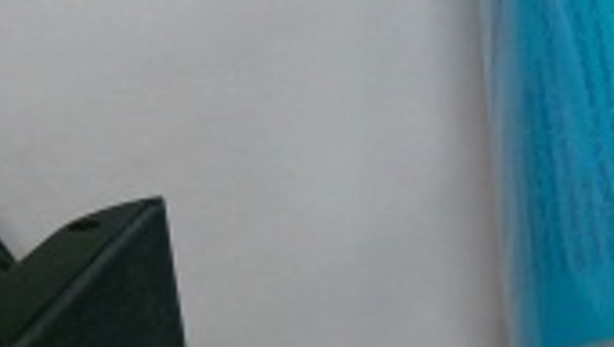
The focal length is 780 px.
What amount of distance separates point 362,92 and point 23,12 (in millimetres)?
97

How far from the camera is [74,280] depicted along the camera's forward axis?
3.30 inches

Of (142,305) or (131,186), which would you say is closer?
(142,305)

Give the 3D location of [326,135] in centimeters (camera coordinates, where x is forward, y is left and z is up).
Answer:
(21.5, -0.6, 1.0)

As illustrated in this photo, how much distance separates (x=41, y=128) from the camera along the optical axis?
220 millimetres

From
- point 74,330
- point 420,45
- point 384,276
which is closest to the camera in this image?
point 74,330

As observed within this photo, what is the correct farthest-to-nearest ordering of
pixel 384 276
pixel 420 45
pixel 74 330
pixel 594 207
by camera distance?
pixel 420 45 > pixel 384 276 > pixel 594 207 > pixel 74 330

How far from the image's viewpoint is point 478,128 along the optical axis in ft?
0.70

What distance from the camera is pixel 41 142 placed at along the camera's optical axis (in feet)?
0.71

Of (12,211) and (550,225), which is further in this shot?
(12,211)

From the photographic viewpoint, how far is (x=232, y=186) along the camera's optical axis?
210 millimetres

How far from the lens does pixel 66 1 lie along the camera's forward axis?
238 mm

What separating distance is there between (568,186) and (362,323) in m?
0.07

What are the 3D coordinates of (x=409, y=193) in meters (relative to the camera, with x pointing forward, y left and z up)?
(0.206, -0.027, -0.005)

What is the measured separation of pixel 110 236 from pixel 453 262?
12.0 centimetres

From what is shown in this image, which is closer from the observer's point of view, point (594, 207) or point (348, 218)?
point (594, 207)

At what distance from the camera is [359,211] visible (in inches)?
8.05

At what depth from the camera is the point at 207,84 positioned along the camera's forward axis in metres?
0.22

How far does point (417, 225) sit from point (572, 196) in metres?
0.06

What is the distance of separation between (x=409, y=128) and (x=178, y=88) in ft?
0.21

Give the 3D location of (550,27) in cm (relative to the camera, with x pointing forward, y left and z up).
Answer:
(16.3, -5.1, 3.1)

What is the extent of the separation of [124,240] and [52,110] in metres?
0.14

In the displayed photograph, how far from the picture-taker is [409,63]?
0.731ft
